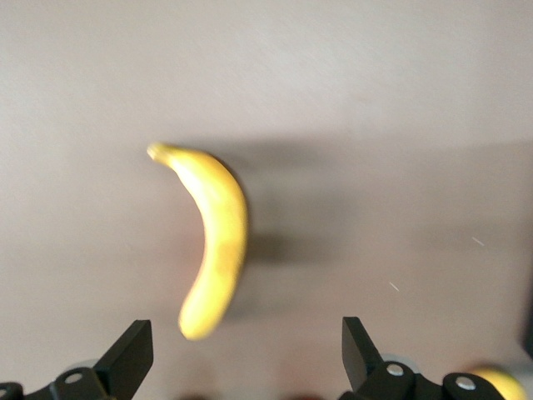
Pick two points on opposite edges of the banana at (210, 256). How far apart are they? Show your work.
True size ≈ 16.3 cm
Edge pixels: (191, 149), (222, 317)
Size in pixels = √((222 - 191)² + (317 - 149)²) = 171 px
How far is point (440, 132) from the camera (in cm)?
28.1
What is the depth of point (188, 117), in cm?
28.6
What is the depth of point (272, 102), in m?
0.279
